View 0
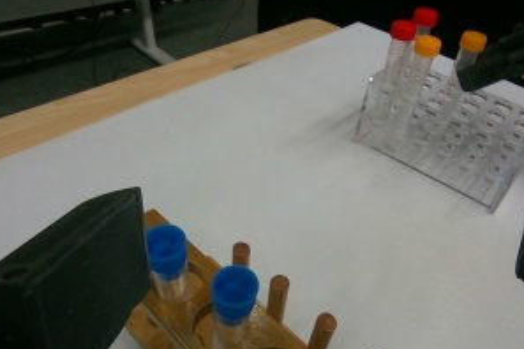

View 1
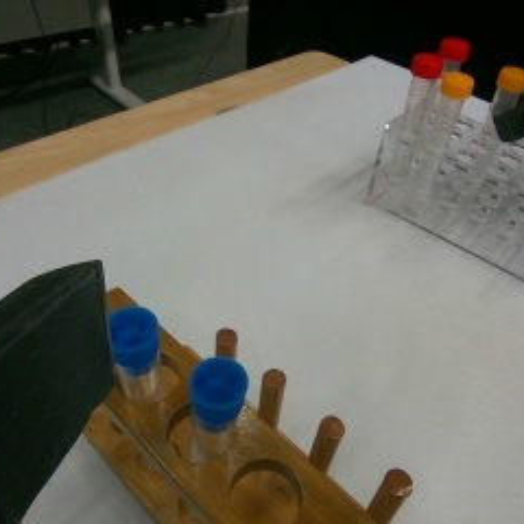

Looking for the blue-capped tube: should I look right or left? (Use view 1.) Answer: left
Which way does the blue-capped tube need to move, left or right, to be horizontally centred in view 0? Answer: right
